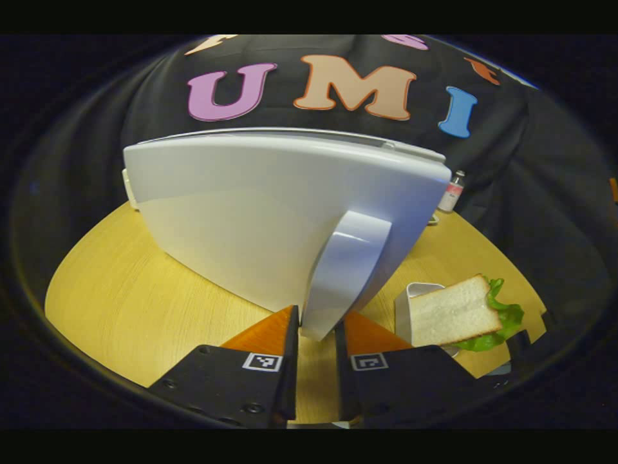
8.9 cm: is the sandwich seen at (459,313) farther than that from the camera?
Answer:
yes
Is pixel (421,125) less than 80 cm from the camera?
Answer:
yes
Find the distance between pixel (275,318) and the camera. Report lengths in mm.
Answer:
Somewhere near 119 mm.
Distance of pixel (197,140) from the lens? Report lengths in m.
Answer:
Estimated at 0.099 m.
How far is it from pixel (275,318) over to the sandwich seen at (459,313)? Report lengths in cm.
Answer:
16.7 cm or so.
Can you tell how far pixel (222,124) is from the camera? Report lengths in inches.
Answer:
Around 21.3 in.
